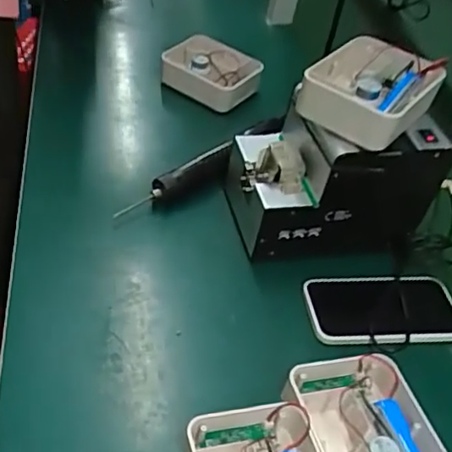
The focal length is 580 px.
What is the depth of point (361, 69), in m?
0.54
